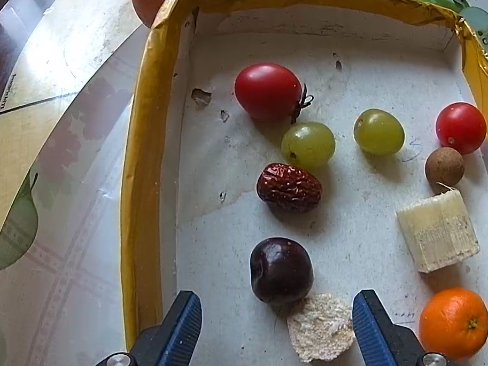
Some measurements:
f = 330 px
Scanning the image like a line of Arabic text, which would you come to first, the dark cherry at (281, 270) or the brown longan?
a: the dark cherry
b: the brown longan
b
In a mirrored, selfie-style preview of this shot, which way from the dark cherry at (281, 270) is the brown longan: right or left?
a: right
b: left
b
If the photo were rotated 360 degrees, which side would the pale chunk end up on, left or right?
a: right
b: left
a
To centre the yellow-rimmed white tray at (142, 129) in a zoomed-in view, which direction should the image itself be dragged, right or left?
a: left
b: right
b
